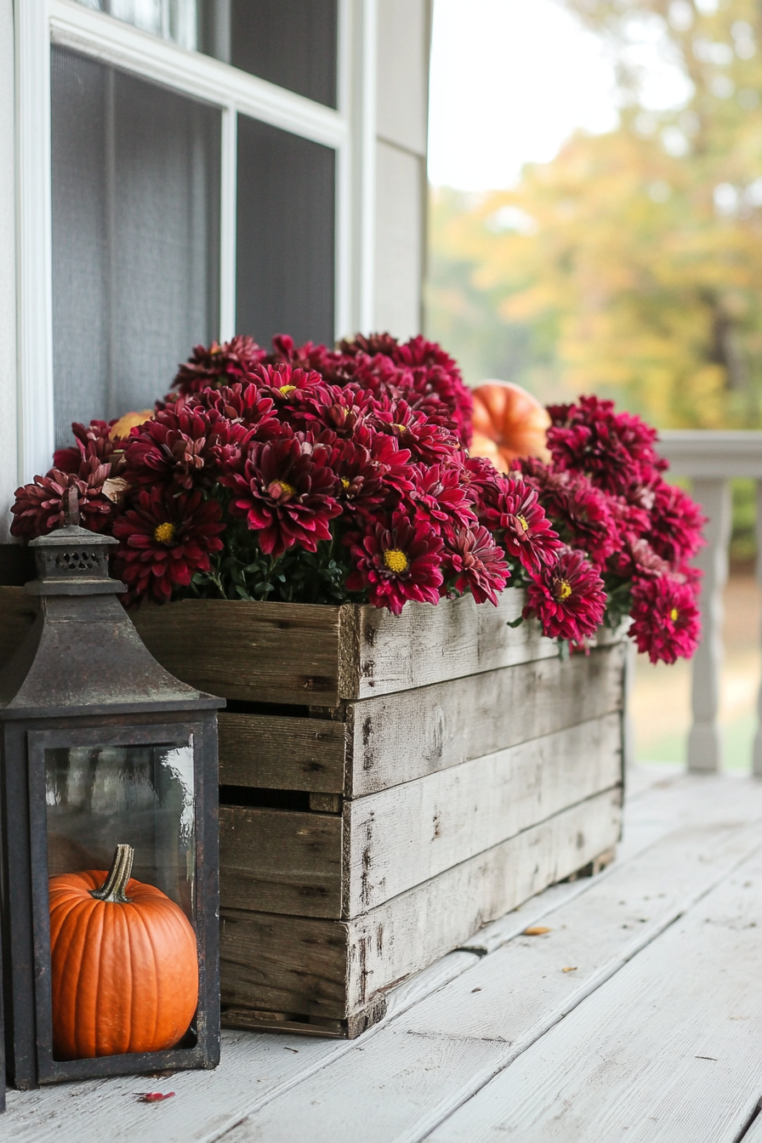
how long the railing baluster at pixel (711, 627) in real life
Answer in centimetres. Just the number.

73

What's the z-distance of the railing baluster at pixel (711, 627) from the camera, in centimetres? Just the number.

463

